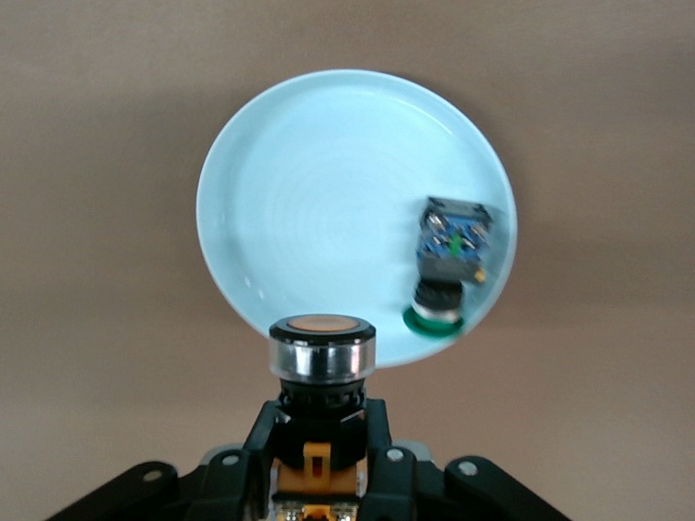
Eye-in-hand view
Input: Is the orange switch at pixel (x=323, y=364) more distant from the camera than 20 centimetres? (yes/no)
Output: No
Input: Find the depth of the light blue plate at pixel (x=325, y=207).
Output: It's 25.0 centimetres away.
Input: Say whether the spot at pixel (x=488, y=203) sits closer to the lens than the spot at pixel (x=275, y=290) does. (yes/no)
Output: Yes
